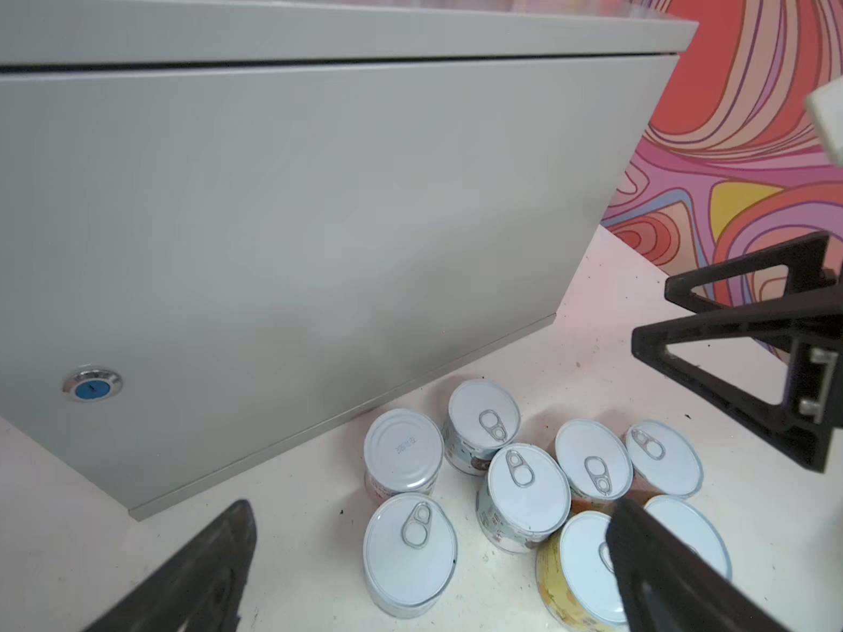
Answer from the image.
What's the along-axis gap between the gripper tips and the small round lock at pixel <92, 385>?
Roughly 119 mm ahead of the tips.
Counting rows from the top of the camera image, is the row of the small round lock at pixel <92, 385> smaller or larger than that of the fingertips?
The row number is smaller for the small round lock at pixel <92, 385>.
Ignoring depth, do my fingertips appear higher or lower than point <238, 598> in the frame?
In the frame, the fingertips appear higher than point <238, 598>.
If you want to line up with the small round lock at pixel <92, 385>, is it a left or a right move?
Pretty sure it's left.
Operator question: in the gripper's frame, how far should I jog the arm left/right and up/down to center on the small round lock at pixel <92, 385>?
You'd move 204 mm left and 45 mm down.
